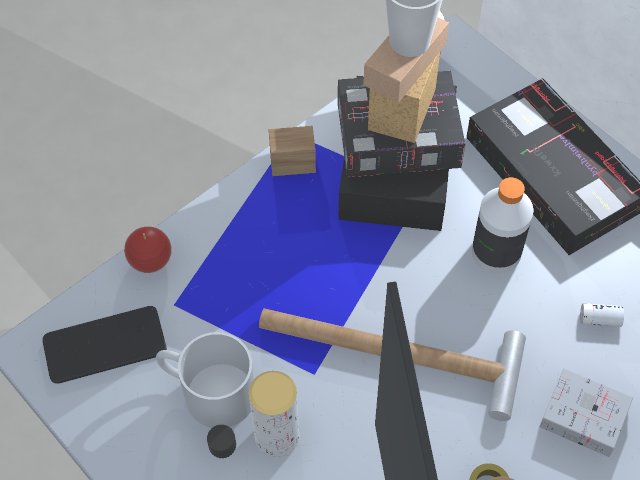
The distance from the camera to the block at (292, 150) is 1.54m.
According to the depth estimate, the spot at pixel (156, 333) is 1.45m from the camera.
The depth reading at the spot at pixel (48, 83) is 2.71m.
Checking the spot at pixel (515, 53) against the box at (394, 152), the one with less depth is the box at (394, 152).
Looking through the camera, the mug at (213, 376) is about 1.42m away.
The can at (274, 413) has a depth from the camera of 1.26m.
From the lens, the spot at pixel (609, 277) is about 1.50m away.
